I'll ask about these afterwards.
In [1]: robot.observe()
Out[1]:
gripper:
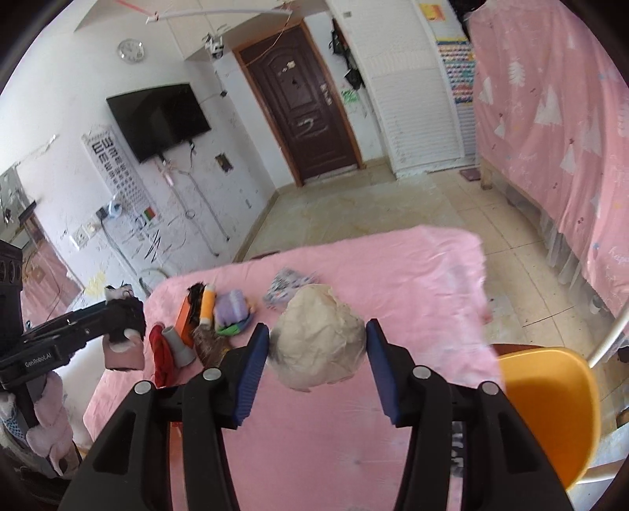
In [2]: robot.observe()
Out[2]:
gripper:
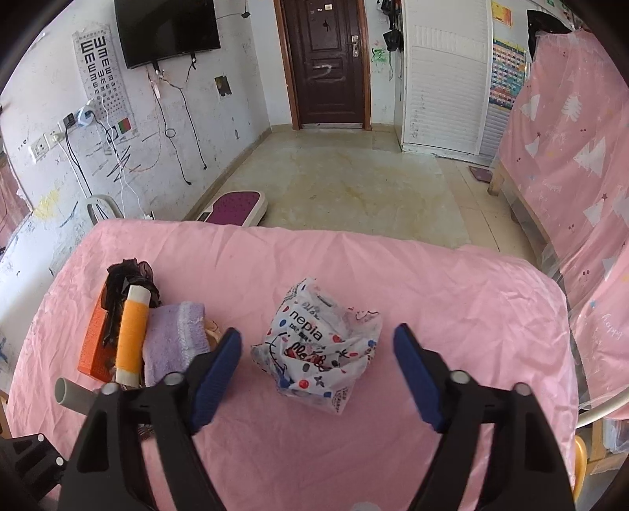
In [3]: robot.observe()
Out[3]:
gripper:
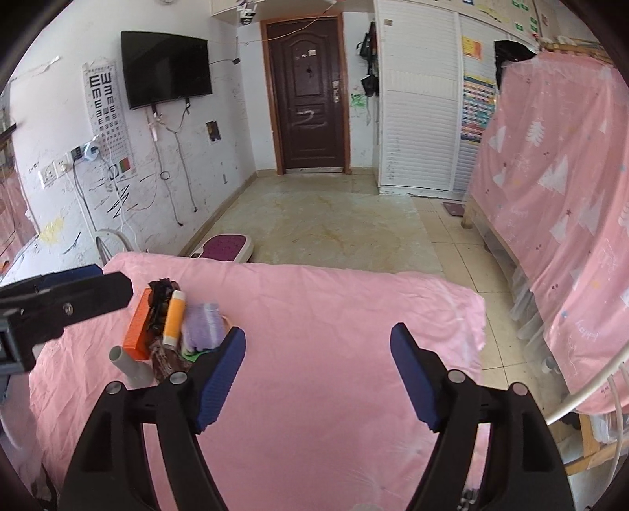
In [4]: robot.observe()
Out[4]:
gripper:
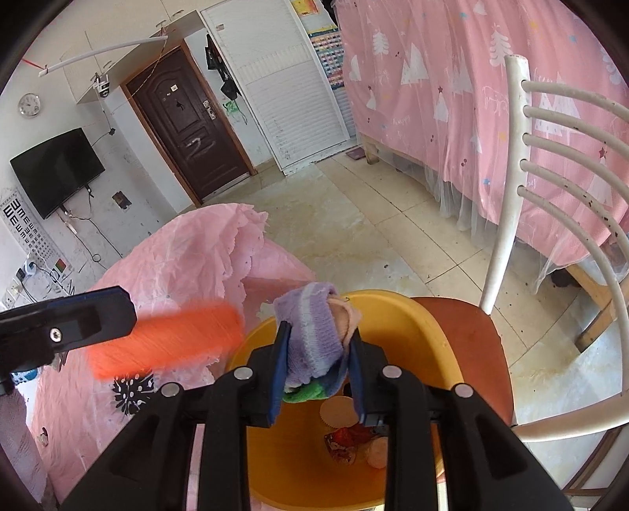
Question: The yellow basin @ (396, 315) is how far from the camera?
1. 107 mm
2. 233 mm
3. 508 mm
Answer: 2

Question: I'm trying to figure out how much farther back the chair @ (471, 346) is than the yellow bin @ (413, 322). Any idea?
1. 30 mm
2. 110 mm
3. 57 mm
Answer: 2

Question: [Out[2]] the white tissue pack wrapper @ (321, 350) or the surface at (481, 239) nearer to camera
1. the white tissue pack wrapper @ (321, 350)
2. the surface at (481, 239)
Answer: 1

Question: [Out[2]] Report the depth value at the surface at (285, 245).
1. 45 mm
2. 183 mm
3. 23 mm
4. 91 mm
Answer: 2

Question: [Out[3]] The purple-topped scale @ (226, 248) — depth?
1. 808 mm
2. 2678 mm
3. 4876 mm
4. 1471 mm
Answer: 4

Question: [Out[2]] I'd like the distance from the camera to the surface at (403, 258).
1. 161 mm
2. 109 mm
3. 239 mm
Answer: 1

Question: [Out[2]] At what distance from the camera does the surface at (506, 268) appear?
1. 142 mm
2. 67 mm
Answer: 1

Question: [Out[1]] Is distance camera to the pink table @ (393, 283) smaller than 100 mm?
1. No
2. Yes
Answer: 1

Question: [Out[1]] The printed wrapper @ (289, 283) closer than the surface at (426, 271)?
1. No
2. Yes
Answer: 1

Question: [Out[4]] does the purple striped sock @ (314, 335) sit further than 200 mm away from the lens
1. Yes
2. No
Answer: 2

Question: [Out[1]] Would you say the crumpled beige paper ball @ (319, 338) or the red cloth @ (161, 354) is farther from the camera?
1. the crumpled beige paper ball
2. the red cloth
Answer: 2

